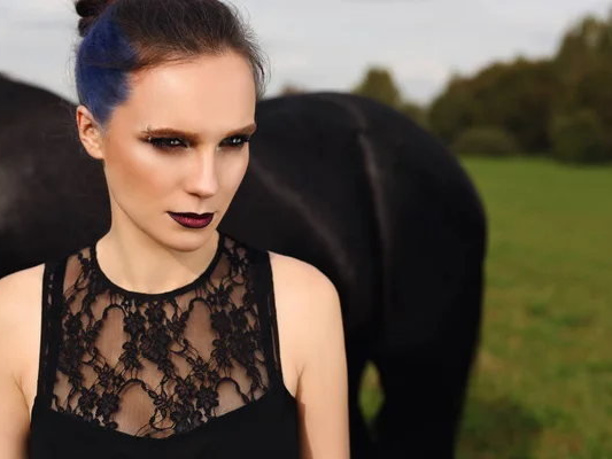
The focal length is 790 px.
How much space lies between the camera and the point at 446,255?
2.82 m

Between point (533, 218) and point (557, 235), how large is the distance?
2.29 m

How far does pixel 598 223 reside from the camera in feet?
48.4

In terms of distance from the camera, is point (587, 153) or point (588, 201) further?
point (587, 153)

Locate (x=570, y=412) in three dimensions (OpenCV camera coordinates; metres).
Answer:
(1.65, 1.14, 4.92)

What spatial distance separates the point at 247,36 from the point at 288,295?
1.73ft

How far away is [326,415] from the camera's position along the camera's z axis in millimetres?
1680

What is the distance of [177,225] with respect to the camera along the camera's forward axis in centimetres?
149

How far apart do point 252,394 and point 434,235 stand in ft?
4.47

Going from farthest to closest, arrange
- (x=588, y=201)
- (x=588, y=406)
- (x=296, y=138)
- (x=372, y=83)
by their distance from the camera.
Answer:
(x=372, y=83) → (x=588, y=201) → (x=588, y=406) → (x=296, y=138)

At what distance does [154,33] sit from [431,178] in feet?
5.26

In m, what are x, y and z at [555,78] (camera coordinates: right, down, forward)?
(14.42, -8.74, 45.64)

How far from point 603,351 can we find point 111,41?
584cm

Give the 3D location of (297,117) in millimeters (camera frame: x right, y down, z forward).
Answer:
(-28, -388, 2738)

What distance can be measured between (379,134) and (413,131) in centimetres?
17

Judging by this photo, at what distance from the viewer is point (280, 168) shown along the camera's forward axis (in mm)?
2586

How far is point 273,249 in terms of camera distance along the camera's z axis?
2479mm

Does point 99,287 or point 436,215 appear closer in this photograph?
point 99,287

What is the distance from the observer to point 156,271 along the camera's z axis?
5.27 ft

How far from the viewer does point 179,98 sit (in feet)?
4.54

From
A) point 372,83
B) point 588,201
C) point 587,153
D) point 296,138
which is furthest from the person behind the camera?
point 372,83

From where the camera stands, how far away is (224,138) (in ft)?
4.71

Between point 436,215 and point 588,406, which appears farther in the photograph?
point 588,406
